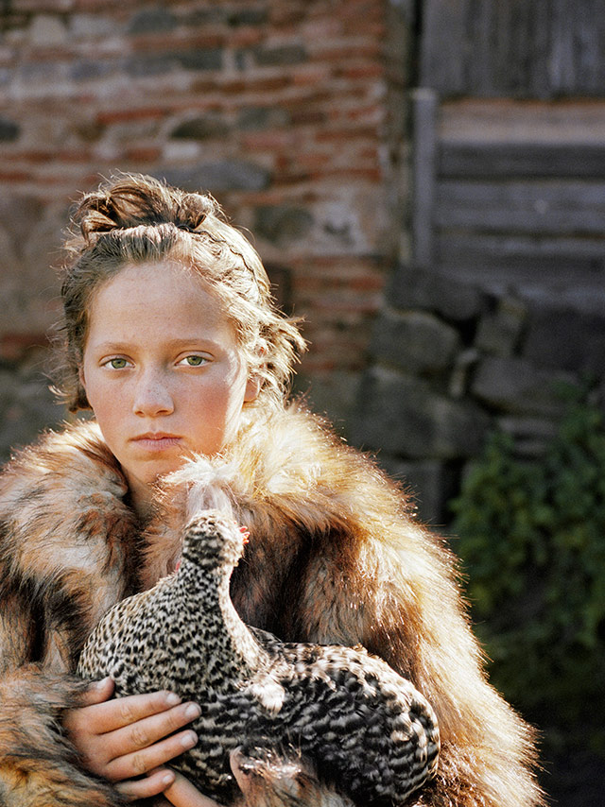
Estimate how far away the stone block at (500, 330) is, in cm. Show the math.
Edge pixels: (510, 296), (490, 354)
Real size ≈ 30.6 cm
Size in the image = √((510 − 490)² + (354 − 296)²) = 61 px
Focal length ≈ 1030 px
Depth = focal length × real size / size in the image = 1030 × 30.6 / 61 = 516.7 cm
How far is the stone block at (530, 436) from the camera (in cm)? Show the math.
Edge pixels: (496, 426), (556, 429)
Real size ≈ 29.8 cm
Size in the image = √((556 − 496)² + (429 − 426)²) = 60 px
Depth = focal length × real size / size in the image = 1030 × 29.8 / 60 = 511.6 cm
